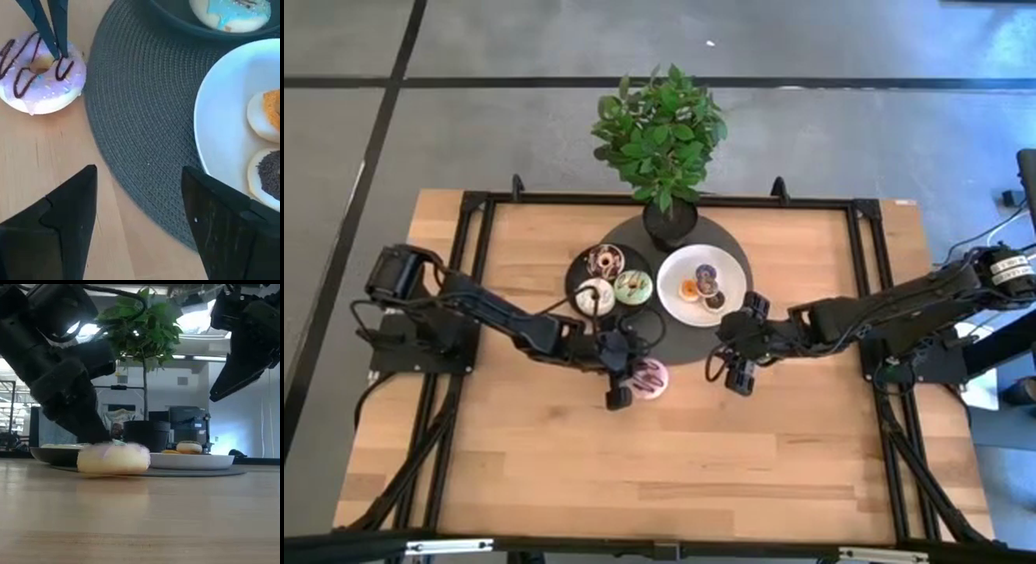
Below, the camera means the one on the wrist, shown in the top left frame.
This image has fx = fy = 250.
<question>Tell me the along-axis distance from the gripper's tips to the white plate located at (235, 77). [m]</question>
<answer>approximately 0.156 metres</answer>
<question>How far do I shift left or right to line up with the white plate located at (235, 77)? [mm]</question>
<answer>104 millimetres right</answer>
